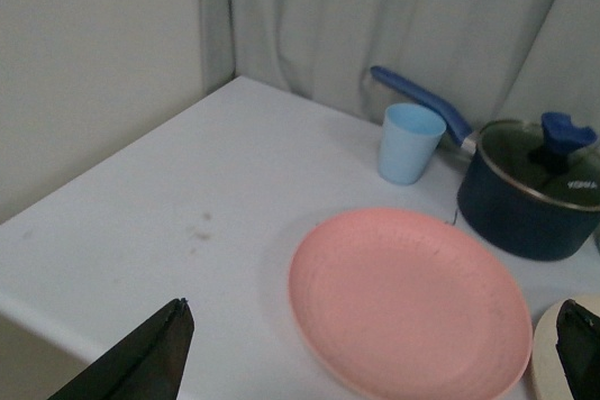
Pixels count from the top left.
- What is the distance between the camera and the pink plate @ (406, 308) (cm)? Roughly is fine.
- Around 43 centimetres.
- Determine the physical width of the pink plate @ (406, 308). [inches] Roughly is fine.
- About 9 inches, judging by the image.
